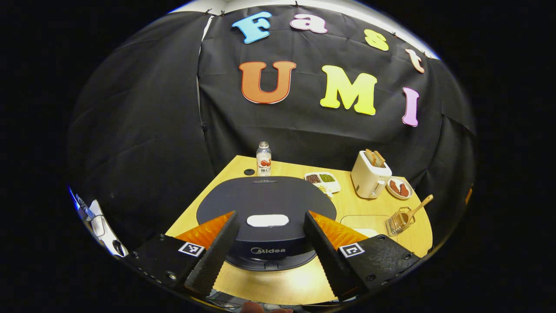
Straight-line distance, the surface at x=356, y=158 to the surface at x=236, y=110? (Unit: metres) 0.768 m
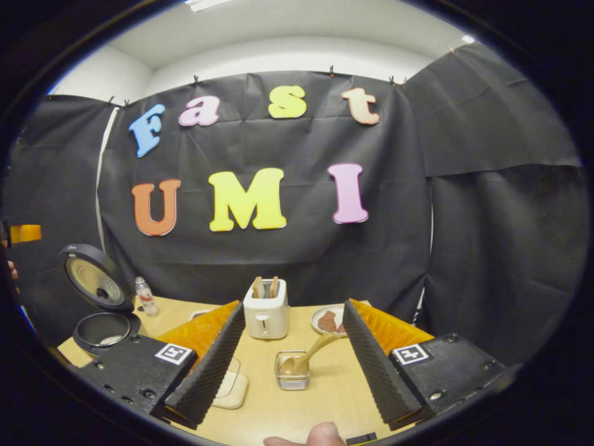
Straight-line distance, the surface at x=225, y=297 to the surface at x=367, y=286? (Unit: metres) 0.702 m
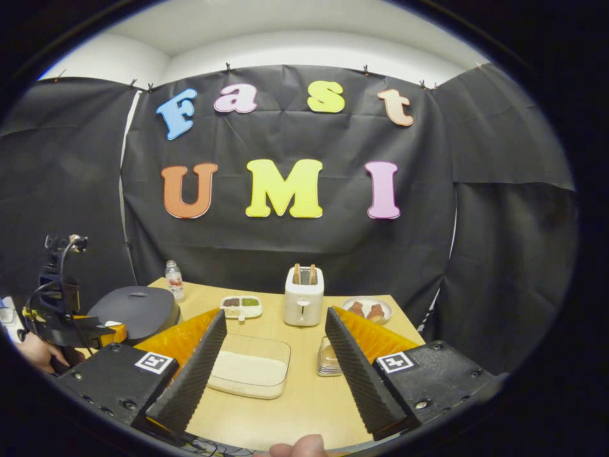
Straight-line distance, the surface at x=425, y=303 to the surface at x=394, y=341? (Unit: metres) 1.190 m
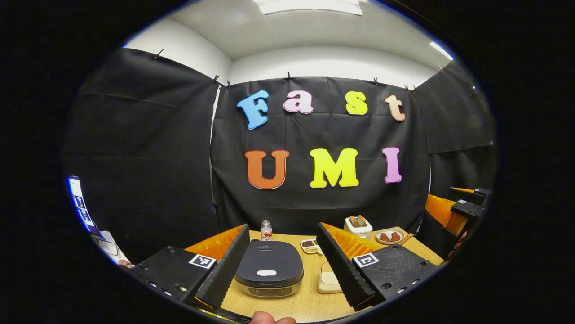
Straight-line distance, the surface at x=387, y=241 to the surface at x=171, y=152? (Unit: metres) 1.378 m
